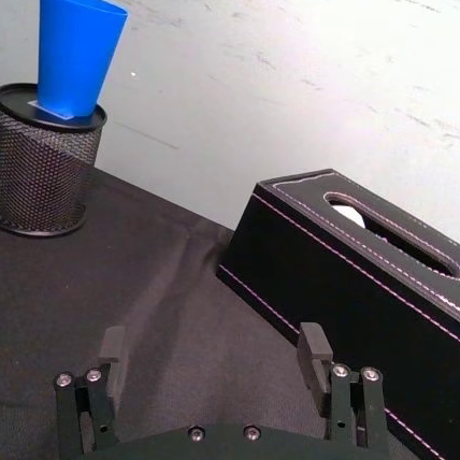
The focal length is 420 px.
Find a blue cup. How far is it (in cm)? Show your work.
Location: (81, 27)
Endpoints: (39, 45), (108, 67)
Size in the image = √((108 - 39)² + (67 - 45)²) = 72 px
Real size ≈ 5.0 cm
Distance from the camera = focal length · real size / size in the image = 420 · 5.0 / 72 = 29.2 cm
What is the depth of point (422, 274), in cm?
27.5
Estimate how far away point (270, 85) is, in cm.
61.9
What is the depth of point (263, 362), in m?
0.296
